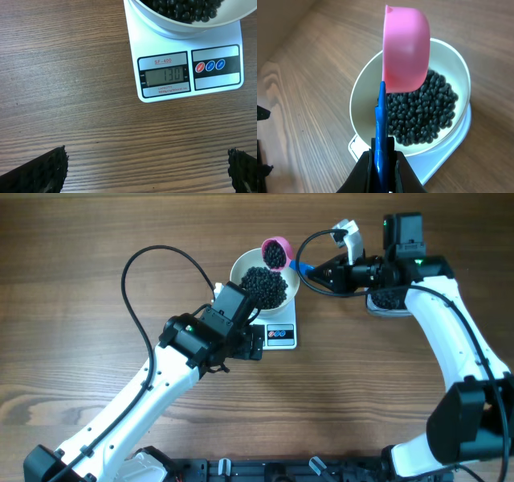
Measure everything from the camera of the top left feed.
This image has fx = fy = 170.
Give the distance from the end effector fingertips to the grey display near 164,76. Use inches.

Distance is 6.1 inches.

